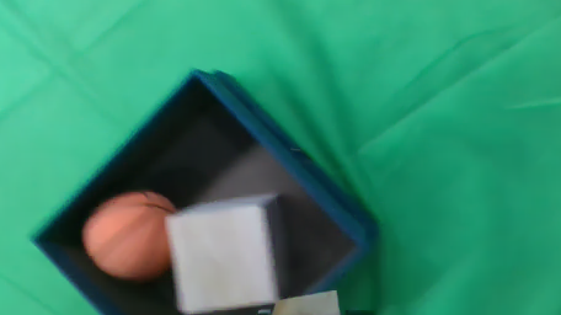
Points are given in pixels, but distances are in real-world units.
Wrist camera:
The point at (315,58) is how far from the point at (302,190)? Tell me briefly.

Around 92mm, point to point.

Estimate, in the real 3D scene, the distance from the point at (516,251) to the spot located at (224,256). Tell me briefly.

Close to 197mm.

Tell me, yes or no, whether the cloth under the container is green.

Yes, it's green.

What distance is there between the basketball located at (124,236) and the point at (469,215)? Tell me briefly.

roughly 226mm

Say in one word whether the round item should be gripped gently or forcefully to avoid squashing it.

Gently

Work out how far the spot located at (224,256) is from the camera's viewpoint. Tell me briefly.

Depth: 335mm.

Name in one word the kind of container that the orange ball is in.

Box

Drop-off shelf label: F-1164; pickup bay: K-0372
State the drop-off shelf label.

F-1164

